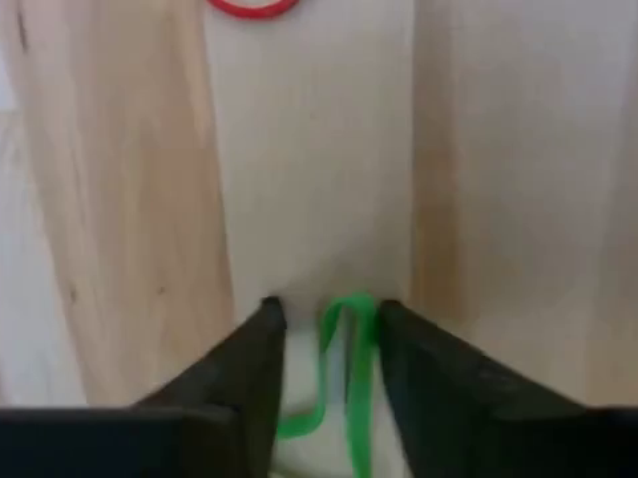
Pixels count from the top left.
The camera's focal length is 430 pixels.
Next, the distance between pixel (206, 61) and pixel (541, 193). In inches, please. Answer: Around 3.0 inches.
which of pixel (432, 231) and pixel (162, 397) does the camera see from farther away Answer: Pixel (432, 231).
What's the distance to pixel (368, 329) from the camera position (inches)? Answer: Around 4.1 inches.
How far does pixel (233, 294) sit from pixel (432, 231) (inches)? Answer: Around 1.9 inches.
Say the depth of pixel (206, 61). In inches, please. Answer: Around 3.3 inches.
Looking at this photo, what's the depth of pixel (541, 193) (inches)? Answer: Around 3.8 inches.
